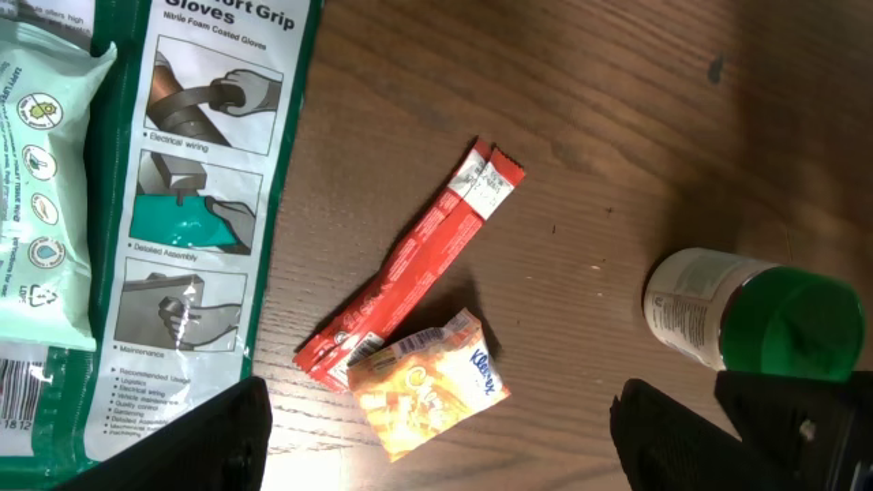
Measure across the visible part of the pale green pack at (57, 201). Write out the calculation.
Actual span ≈ 12.3 cm
Endpoints: (57, 37), (57, 345)
Span in pixels = 345 - 37 = 308 px
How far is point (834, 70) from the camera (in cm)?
29.8
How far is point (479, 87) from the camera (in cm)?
23.6
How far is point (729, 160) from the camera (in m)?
0.29
